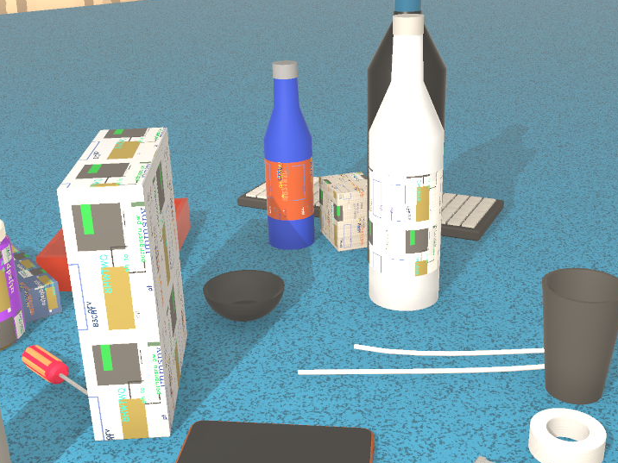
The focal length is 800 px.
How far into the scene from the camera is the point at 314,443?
2.058 ft

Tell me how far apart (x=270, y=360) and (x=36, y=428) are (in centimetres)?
21.8

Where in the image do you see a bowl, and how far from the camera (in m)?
[243, 292], 0.878 m

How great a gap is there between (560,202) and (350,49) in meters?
1.448

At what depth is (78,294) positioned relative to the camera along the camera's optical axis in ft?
1.973

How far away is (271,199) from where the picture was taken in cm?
99.7

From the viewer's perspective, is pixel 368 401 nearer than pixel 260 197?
Yes

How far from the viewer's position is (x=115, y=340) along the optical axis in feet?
2.025

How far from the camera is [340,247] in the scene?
1000 mm

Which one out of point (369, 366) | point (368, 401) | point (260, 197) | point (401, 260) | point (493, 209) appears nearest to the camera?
point (368, 401)

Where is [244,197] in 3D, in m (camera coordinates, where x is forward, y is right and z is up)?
(1.161, -0.094, 0.049)

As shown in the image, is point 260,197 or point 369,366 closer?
point 369,366

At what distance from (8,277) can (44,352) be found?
0.089m

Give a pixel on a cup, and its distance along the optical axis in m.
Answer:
(580,331), 0.648 m

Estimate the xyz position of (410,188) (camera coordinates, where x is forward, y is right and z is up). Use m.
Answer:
(0.798, 0.101, 0.043)

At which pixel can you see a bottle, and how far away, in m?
[406, 181], 0.795 m

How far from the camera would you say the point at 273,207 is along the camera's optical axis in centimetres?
99.9

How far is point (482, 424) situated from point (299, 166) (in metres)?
0.425

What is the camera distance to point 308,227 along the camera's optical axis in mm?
1011

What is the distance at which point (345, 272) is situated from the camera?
3.092 ft
